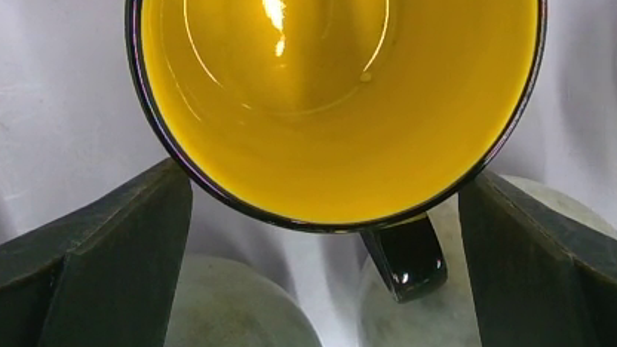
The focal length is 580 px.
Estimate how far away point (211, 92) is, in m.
0.176
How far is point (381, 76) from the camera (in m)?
0.178
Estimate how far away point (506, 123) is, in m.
0.128
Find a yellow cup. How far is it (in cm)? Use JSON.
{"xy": [335, 8], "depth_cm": 17.9}
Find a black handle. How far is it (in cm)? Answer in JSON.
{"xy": [405, 249], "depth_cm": 14.6}
